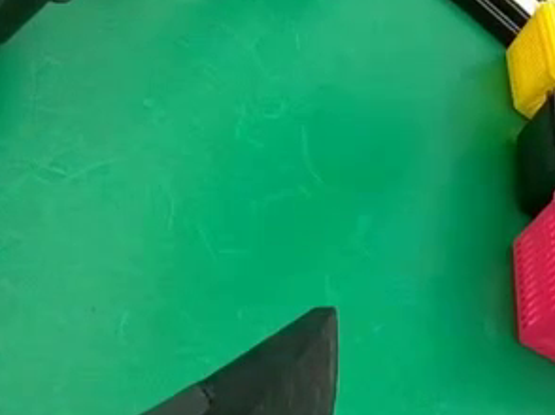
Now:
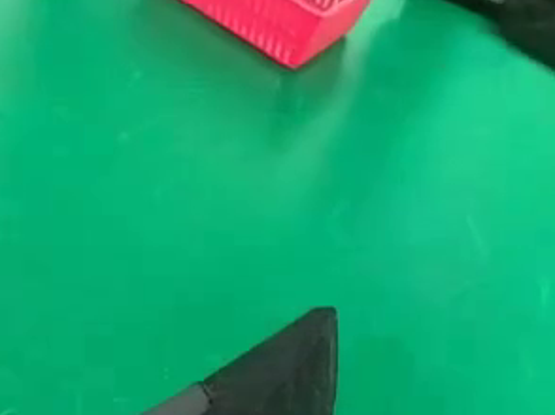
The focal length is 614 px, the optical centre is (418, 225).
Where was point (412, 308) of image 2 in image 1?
[220, 204]
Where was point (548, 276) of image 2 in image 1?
[372, 204]
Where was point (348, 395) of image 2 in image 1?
[124, 279]
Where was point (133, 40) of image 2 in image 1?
out of view
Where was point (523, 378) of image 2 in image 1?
[323, 297]
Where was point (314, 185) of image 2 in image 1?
[136, 48]
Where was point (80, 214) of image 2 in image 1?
out of view
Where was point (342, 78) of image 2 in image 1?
out of view
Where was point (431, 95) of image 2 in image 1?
out of view
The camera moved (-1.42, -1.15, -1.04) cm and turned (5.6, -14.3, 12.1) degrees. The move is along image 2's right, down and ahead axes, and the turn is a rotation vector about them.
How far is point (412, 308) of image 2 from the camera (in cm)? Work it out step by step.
In image 1: (220, 204)
Lens distortion: small
Without the rotation = (220, 204) rotated by (-5.6, 14.3, -12.1) degrees = (384, 288)
Disparity in x = 384 − 412 = -28 px
Pixels from centre = 384 − 418 = -34 px
Depth = (focal length × move right − pixels from centre × move ahead) ÷ disparity = (614 × (-1.42) − (-34) × (-1.04)) ÷ (-28) = (-871.88 − 35.36) ÷ (-28) = -907.24 ÷ (-28) = 32.4 cm
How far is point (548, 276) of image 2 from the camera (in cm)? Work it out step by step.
In image 1: (372, 204)
Lens distortion: small
Without the rotation = (372, 204) rotated by (-5.6, 14.3, -12.1) degrees = (528, 258)
Disparity in x = 528 − 548 = -20 px
Pixels from centre = 528 − 418 = 110 px
Depth = (focal length × move right − pixels from centre × move ahead) ÷ disparity = (614 × (-1.42) − 110 × (-1.04)) ÷ (-20) = (-871.88 − (-114.4)) ÷ (-20) = -757.48 ÷ (-20) = 37.9 cm
